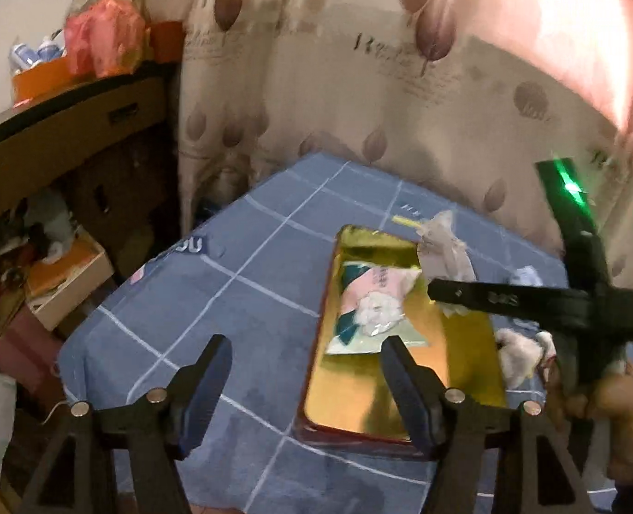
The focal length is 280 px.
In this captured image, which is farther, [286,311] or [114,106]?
[114,106]

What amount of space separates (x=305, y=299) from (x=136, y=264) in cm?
77.8

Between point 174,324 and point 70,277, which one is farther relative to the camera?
point 70,277

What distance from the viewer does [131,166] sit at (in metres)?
0.63

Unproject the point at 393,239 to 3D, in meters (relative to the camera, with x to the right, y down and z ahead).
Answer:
(0.092, -0.022, 0.331)

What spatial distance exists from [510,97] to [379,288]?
47.0cm

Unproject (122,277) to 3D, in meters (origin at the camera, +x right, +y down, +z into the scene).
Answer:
(-0.627, 0.064, 0.764)

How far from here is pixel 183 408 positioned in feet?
0.22

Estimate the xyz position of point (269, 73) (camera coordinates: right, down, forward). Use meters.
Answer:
(-0.093, -0.379, 0.491)

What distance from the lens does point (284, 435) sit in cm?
18.3

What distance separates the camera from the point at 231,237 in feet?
1.12

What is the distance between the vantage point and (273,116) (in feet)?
1.84

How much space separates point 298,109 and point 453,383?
1.906ft

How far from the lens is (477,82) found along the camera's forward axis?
1.291 ft

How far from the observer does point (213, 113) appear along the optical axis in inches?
22.49

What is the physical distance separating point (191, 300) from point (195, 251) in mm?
69

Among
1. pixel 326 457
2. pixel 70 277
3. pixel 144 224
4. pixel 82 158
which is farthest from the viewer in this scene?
pixel 144 224

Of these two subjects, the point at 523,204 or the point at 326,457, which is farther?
the point at 523,204

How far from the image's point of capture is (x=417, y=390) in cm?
7.9

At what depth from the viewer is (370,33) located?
0.42 m

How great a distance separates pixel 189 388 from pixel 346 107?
59.3cm

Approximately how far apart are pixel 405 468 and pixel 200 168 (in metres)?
0.72

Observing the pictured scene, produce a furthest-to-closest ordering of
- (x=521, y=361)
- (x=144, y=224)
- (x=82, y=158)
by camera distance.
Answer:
1. (x=144, y=224)
2. (x=82, y=158)
3. (x=521, y=361)
